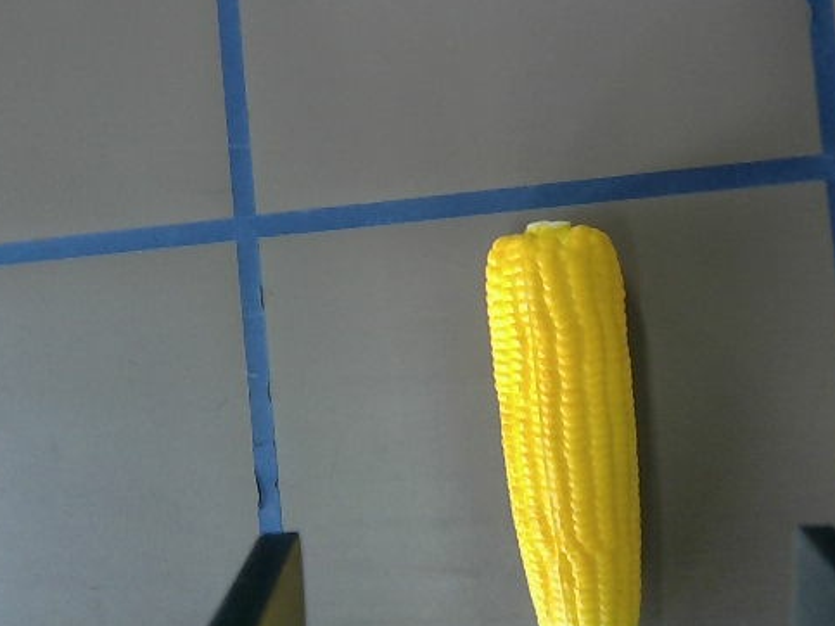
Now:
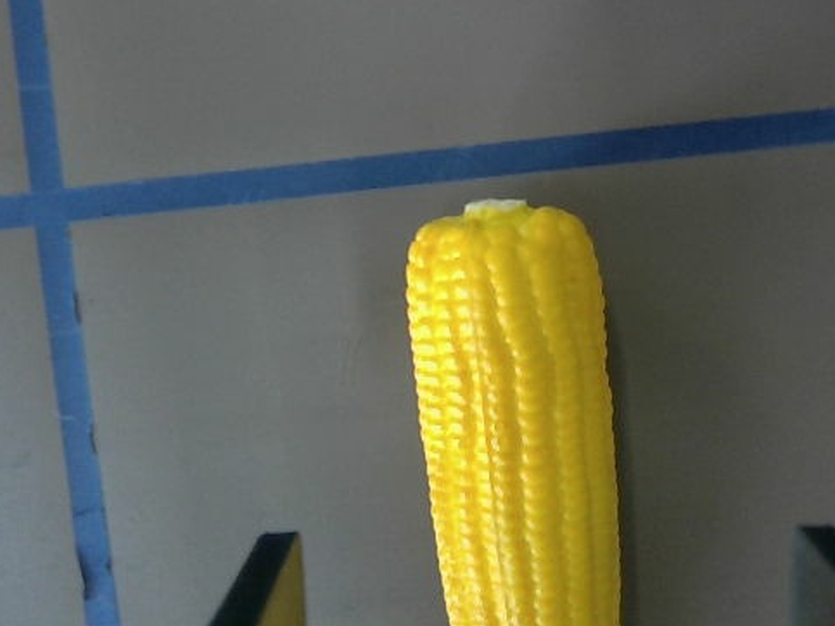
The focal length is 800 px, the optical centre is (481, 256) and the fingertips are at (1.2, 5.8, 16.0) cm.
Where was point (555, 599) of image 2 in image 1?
[586, 502]
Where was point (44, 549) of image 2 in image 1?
[233, 470]
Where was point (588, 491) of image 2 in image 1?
[609, 426]
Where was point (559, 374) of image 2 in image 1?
[587, 339]
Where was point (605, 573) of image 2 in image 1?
[625, 488]
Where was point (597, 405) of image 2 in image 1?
[617, 365]
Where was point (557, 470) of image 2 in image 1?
[586, 406]
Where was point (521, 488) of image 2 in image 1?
[560, 419]
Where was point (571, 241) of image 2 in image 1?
[597, 248]
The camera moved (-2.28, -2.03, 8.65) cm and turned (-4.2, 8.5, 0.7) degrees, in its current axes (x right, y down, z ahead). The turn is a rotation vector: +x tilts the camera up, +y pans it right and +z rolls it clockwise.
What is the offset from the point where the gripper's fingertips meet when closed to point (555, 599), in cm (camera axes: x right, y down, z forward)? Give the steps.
Match in image 1: (586, 502)
Lens distortion: small
With the camera's turn undone = (586, 502) rotated by (4.2, -8.5, -0.7) degrees = (468, 437)
Parallax in y = 437 - 599 = -162 px
Pixels from centre = 437 - 256 = 181 px
Depth = (focal length × move down - pixels from centre × move ahead) / parallax = (800 × (-2.03) - 181 × 8.65) / (-162) = (-1624 - 1565.65) / (-162) = -3189.65 / (-162) = 19.7 cm
Right of the camera = (x - centre x) × depth / focal length = (555 - 481) × 19.7 / 800 = 1.8 cm
Down from the camera = (y - centre y) × depth / focal length = (599 - 256) × 19.7 / 800 = 8.4 cm
From the fingertips = (right, down, depth) - fingertips = (1.8, 8.4, 19.7) - (1.2, 5.8, 16.0) = (0.6, 2.6, 3.7) cm
Between the fingers? no
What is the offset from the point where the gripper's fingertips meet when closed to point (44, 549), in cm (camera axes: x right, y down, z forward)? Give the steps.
Match in image 1: (233, 470)
Lens distortion: small
With the camera's turn undone = (233, 470) rotated by (4.2, -8.5, -0.7) degrees = (104, 423)
Parallax in y = 423 - 549 = -126 px
Pixels from centre = 423 - 256 = 167 px
Depth = (focal length × move down - pixels from centre × move ahead) / parallax = (800 × (-2.03) - 167 × 8.65) / (-126) = (-1624 - 1444.55) / (-126) = -3068.55 / (-126) = 24.4 cm
Right of the camera = (x - centre x) × depth / focal length = (44 - 481) × 24.4 / 800 = -13.3 cm
Down from the camera = (y - centre y) × depth / focal length = (549 - 256) × 24.4 / 800 = 8.9 cm
From the fingertips = (right, down, depth) - fingertips = (-13.3, 8.9, 24.4) - (1.2, 5.8, 16.0) = (-14.5, 3.1, 8.4) cm
Between the fingers? no
